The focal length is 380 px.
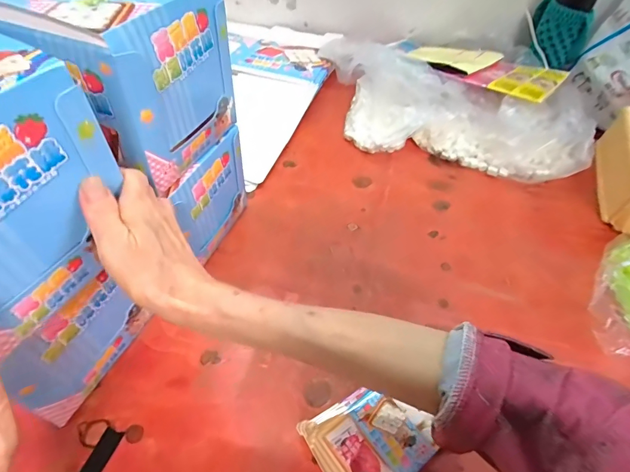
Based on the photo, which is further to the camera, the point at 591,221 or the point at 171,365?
the point at 591,221

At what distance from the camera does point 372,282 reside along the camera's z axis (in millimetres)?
470

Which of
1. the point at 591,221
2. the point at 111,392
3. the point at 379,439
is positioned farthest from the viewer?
the point at 591,221

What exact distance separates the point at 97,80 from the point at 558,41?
77.2cm

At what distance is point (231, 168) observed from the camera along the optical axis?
0.455m

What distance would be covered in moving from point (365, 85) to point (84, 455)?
2.076 feet

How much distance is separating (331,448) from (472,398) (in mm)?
145

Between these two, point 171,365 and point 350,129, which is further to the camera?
point 350,129

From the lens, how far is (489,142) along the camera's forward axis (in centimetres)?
60.5

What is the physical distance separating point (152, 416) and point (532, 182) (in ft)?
2.017

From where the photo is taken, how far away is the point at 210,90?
14.38 inches

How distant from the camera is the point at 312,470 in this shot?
1.108ft

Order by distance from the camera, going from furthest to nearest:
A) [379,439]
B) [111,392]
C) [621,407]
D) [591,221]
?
1. [591,221]
2. [111,392]
3. [379,439]
4. [621,407]

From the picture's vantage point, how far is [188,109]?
1.121 feet

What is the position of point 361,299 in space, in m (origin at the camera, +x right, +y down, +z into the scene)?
(0.056, 0.075, 0.452)

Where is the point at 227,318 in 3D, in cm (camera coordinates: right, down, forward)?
(-5.3, 4.9, 22.8)

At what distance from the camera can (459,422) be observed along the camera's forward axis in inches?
8.42

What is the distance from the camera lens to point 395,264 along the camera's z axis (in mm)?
497

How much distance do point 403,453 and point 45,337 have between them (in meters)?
0.295

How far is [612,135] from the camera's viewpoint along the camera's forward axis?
24.86 inches

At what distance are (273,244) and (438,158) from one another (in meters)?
0.328

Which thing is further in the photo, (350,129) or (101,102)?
(350,129)

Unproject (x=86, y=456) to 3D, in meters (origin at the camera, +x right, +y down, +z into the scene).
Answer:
(-0.203, 0.195, 0.336)
